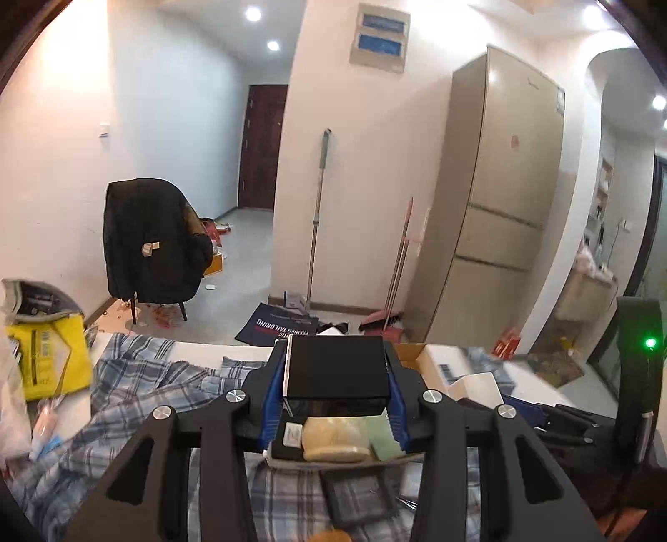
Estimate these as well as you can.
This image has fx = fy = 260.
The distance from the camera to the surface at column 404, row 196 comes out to 1.4 metres.
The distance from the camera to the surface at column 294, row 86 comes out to 1.2 metres.
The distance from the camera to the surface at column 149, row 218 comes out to 1.0 metres.
